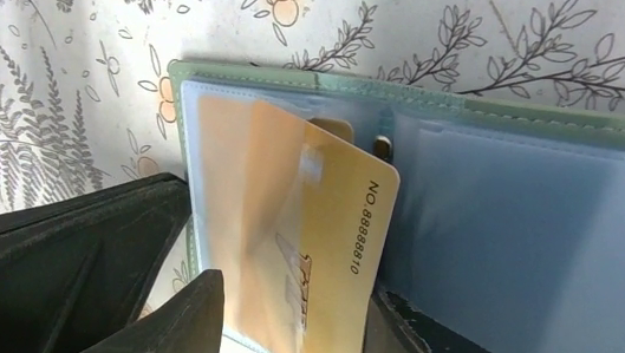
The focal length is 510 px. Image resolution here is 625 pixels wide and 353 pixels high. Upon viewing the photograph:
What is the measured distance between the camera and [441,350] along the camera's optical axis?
8.7 cm

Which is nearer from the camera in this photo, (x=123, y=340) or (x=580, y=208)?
(x=123, y=340)

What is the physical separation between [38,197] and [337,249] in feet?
0.645

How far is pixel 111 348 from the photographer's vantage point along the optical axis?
0.084 m

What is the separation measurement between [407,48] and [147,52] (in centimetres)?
9.9

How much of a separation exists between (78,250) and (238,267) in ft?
0.170

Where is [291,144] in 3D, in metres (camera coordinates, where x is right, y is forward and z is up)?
(-0.006, 0.139, 0.008)

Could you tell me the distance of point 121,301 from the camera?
0.571 feet

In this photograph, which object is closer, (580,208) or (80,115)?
(580,208)

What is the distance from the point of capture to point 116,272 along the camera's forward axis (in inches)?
6.69

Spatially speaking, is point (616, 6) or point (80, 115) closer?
point (616, 6)

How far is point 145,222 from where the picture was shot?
0.562 feet

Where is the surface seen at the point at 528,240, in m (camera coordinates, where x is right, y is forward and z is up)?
(0.050, 0.120, -0.015)

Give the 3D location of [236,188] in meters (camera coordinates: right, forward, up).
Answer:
(-0.023, 0.157, -0.004)

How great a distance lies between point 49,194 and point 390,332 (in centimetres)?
21.8

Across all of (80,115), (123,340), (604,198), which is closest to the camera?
(123,340)

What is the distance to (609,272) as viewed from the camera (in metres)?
0.111

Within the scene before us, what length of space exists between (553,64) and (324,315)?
0.282 feet

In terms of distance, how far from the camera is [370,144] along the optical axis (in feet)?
0.452

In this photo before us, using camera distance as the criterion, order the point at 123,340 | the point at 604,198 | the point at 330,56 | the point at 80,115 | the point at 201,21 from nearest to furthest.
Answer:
the point at 123,340
the point at 604,198
the point at 330,56
the point at 201,21
the point at 80,115

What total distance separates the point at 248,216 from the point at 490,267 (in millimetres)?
71

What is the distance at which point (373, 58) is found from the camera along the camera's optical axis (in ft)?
0.437

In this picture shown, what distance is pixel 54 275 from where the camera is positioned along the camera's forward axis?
0.517 feet
